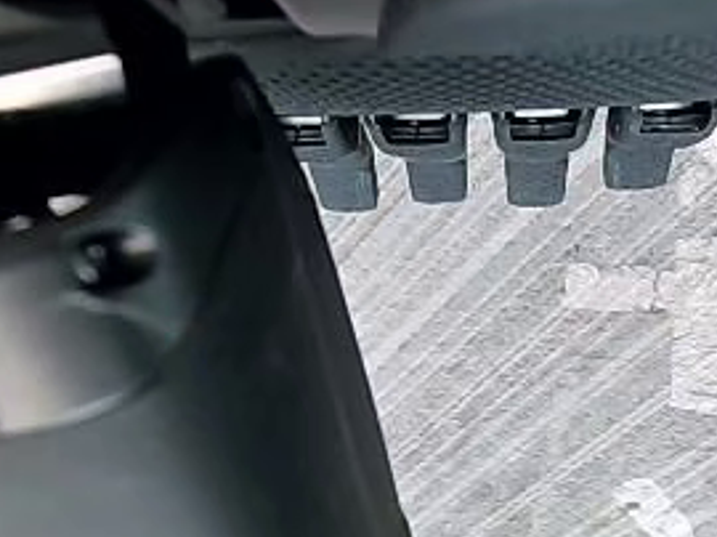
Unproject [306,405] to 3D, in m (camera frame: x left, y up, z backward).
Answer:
(0.004, -0.011, -0.063)

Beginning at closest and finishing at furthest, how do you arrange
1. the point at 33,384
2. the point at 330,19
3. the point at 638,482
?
the point at 33,384
the point at 330,19
the point at 638,482

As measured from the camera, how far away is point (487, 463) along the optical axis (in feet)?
2.441

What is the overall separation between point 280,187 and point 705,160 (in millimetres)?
580

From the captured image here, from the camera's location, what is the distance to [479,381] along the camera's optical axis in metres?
0.718

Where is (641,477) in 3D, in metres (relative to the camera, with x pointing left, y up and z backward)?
(-0.253, -0.188, -0.685)

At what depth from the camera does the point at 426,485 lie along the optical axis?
0.780m

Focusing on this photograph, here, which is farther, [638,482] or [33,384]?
[638,482]

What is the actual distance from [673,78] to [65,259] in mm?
63

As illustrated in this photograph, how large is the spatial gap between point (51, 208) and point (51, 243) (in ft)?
0.036

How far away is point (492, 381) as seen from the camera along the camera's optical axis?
2.337 feet

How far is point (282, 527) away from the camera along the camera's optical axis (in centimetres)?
6.0

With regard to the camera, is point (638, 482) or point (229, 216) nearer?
point (229, 216)

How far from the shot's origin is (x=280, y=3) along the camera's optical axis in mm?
68

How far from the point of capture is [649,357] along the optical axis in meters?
0.646

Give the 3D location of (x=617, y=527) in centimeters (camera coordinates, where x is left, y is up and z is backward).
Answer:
(-24.1, -24.3, -71.1)

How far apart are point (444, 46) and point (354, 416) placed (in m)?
0.034

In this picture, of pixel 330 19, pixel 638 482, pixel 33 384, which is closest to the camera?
pixel 33 384

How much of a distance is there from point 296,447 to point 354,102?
47 millimetres

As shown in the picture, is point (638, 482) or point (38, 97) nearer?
point (38, 97)

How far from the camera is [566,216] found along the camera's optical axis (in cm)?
63.3

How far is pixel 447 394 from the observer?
735mm

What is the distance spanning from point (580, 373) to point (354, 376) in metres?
0.635
